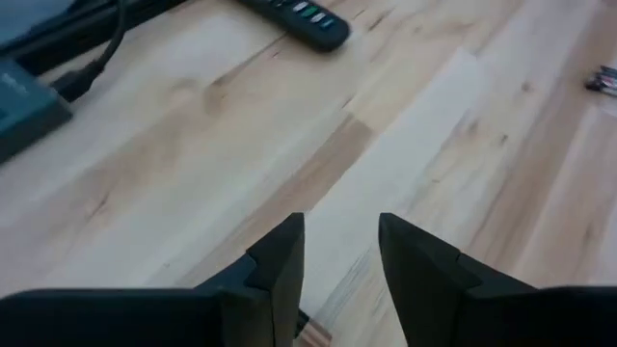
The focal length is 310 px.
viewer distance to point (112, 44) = 9.6 inches.
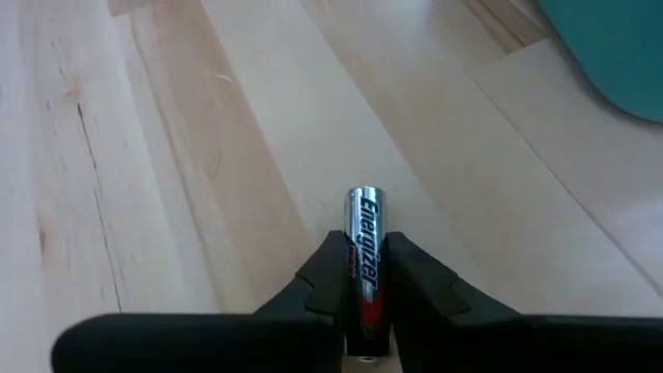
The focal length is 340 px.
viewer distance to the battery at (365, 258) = 3.6 inches.
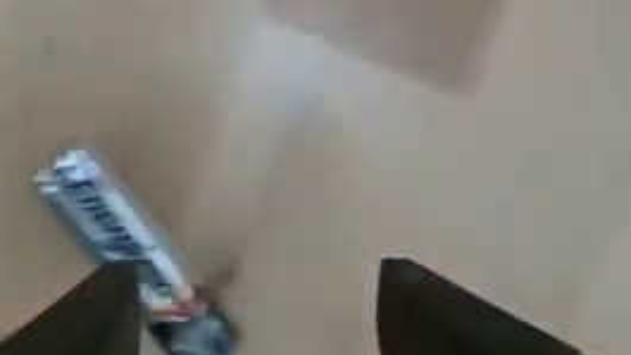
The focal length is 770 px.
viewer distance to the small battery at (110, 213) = 5.2 inches.
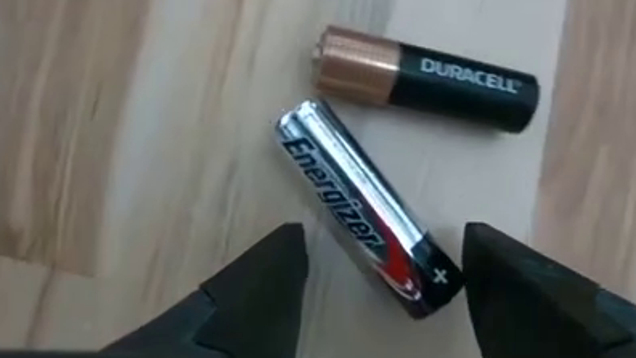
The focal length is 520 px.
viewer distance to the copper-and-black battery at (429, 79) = 4.3 inches.
